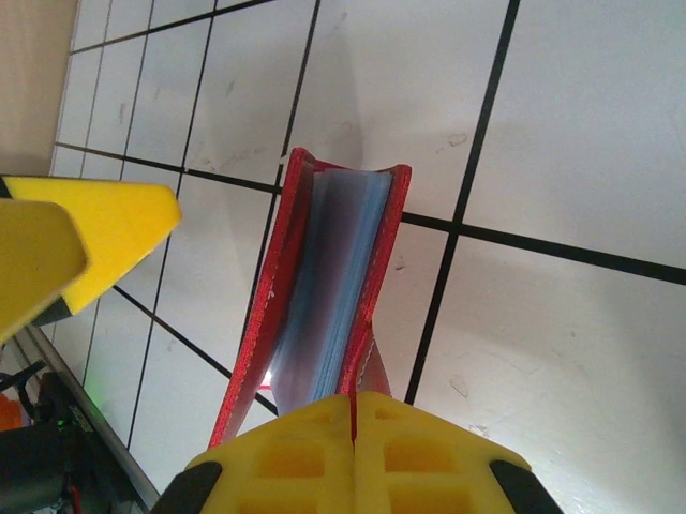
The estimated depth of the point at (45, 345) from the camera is 16.9 inches.
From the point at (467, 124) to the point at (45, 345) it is 18.4 inches.
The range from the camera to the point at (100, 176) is 14.6 inches.
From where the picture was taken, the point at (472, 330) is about 5.4 inches away.
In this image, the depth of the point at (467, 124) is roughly 5.7 inches.
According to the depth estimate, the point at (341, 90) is 7.3 inches from the camera.
